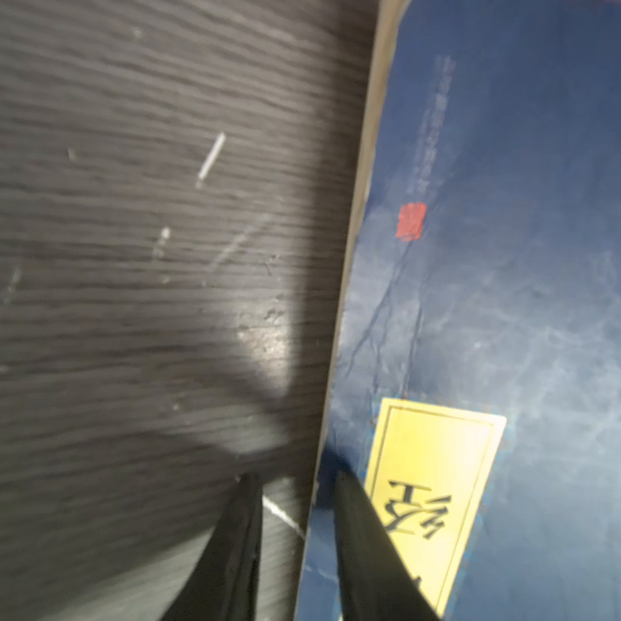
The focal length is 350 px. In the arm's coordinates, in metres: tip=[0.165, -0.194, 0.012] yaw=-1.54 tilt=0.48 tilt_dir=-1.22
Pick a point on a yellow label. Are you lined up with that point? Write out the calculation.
Yellow label: at (435, 445)
Going straight down, the gripper lands at: (281, 482)
Error right in the picture ≈ 0.034 m
Error up in the picture ≈ 0.016 m
Picture right, in the arm's axes = (cos(yaw), sin(yaw)) = (cos(-1.54), sin(-1.54)) = (0.031, -1.000)
Picture up, in the arm's axes = (-sin(yaw), cos(yaw)) = (1.000, 0.031)
Move = error right × picture right + error up × picture up = 0.034 × (0.031, -1.000) + 0.016 × (1.000, 0.031) = (0.017, -0.034) m
Target = tip + move = (0.165, -0.194) + (0.017, -0.034) = (0.182, -0.228) m
Distance to move = √(0.017² + (-0.034)²) = 0.038 m
Lined up (within 0.02 m)? 0.038 ≥ 0.02, so no
